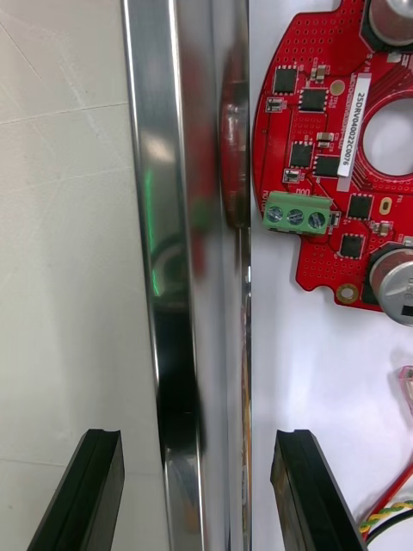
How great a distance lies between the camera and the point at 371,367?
0.11 meters

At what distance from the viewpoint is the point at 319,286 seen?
10.3cm

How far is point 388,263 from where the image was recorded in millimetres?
83

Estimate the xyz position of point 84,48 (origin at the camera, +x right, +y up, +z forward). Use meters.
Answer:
(-0.032, 0.063, 0.094)

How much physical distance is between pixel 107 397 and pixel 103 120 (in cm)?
9.6

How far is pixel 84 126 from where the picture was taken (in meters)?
0.10

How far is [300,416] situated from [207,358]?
0.170 feet

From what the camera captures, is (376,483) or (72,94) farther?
(376,483)

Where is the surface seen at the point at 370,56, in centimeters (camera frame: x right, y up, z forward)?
(4.1, 5.2, 8.0)

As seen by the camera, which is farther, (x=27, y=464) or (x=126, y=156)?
(x=27, y=464)

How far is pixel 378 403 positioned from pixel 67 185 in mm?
122

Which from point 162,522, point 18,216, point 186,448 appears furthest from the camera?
point 162,522

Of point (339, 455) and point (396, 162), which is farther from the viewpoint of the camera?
point (339, 455)

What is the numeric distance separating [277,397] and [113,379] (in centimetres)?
5.9

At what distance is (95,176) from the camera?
0.10 m

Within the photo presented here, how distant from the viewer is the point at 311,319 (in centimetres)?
10.6

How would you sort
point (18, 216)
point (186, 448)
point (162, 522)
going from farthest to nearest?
point (162, 522), point (18, 216), point (186, 448)

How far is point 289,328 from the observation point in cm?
10.8

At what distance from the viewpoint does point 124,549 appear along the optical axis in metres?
0.15

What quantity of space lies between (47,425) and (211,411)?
0.08 m

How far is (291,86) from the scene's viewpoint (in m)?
0.09

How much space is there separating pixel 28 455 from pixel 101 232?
4.10 inches

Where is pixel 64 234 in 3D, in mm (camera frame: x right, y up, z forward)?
(-44, 13, 111)
